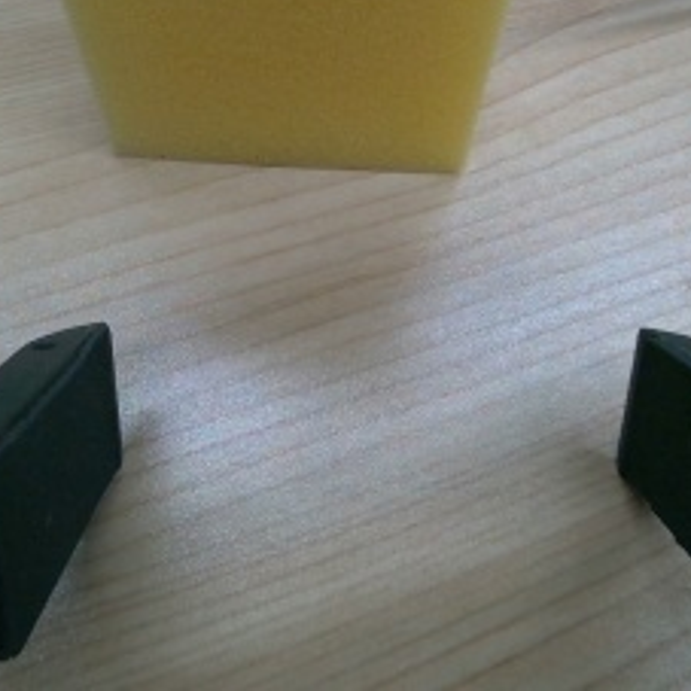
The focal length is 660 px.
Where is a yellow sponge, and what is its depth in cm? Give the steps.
Pixel: (278, 62)
Edges: (89, 65), (488, 65)
Apparent size = 488 - 89 = 399 px
True size ≈ 6.7 cm
Depth = focal length × true size / apparent size = 660 × 6.7 / 399 = 11.1 cm
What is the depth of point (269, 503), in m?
0.100
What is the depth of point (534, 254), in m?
0.121
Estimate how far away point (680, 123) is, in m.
0.138
